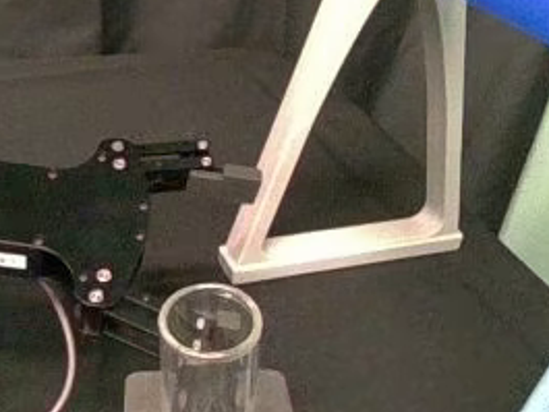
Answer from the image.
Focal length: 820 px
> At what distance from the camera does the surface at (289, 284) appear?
20.6 in
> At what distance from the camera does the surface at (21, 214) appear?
13.2 in
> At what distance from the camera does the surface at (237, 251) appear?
19.9 in
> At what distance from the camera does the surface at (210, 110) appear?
27.9 in
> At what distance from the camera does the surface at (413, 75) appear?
35.4 in
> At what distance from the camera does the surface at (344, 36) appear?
17.4 in
